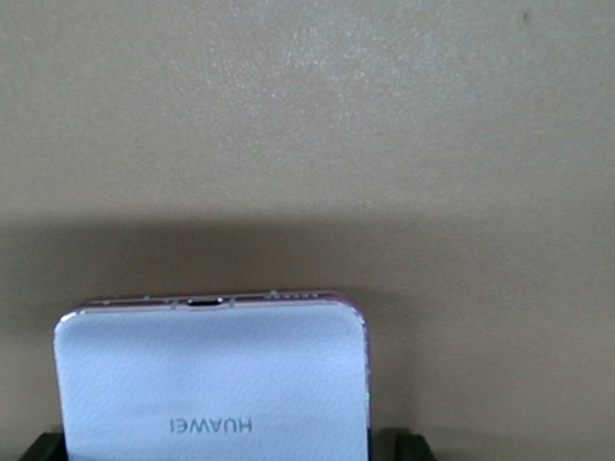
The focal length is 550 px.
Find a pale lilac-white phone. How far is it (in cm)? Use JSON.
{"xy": [214, 410], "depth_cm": 12.8}
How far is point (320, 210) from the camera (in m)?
0.14
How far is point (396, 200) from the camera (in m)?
0.14
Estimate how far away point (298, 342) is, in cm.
12.5
